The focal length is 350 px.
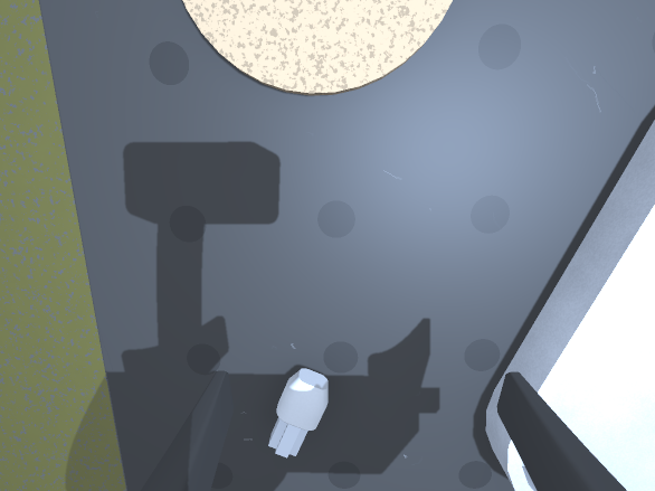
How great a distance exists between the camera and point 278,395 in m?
0.145

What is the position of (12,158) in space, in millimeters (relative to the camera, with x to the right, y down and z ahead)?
(-727, -201, 814)

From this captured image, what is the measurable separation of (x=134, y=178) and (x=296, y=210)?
2.35 inches

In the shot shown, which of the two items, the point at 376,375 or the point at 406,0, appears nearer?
the point at 406,0

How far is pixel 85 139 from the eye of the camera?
0.125 meters

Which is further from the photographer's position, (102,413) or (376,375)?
(102,413)

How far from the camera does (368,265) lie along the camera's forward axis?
0.433 ft

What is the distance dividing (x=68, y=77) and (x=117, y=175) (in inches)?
1.40

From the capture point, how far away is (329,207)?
12.8 cm

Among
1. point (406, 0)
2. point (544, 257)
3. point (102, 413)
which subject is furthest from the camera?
point (102, 413)

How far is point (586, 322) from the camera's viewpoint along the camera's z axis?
11.4cm

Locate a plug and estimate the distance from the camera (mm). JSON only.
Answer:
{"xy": [298, 411], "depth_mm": 131}

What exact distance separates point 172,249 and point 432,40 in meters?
0.116

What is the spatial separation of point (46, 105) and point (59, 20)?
2.925 feet

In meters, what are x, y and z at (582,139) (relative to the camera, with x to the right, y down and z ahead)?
(0.087, -0.036, 0.120)

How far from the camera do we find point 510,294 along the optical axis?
0.133 m

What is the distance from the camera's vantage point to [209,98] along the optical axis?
0.121m

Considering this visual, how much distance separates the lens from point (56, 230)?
84.8cm
